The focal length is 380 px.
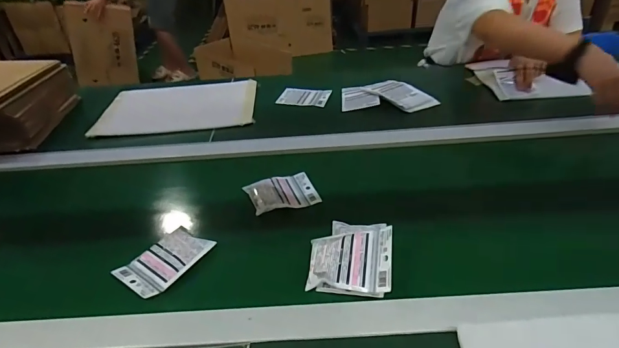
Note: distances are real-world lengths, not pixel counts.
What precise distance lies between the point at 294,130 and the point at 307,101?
138mm

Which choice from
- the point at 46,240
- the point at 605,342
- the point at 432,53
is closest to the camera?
the point at 605,342

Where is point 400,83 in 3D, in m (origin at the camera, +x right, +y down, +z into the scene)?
(0.247, -0.245, 1.032)

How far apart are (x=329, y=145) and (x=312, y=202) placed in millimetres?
201

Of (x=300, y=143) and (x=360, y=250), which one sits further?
(x=300, y=143)

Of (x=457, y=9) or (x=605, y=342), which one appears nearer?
(x=605, y=342)

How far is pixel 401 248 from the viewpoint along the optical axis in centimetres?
84.6

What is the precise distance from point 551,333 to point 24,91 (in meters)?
1.121

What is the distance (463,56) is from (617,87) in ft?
1.603

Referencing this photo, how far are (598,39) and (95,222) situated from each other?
1659 millimetres

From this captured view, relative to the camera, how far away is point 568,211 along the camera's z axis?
3.193ft

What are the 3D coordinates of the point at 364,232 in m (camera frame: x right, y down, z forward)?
(0.084, 0.090, 0.584)

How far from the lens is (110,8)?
8.117 feet

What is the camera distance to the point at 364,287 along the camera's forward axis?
0.533 meters

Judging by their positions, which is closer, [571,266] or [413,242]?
[413,242]

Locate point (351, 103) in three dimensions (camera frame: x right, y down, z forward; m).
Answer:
(0.111, -0.184, 0.995)

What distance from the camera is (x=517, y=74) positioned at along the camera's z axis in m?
0.990

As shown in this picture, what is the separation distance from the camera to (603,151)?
911 millimetres

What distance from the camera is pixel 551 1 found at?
3.607 feet

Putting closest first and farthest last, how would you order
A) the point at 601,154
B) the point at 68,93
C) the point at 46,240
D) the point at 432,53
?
the point at 46,240 → the point at 601,154 → the point at 68,93 → the point at 432,53

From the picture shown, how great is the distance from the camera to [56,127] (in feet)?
3.211

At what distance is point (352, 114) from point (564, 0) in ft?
2.396

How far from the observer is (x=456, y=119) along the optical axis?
1293 millimetres
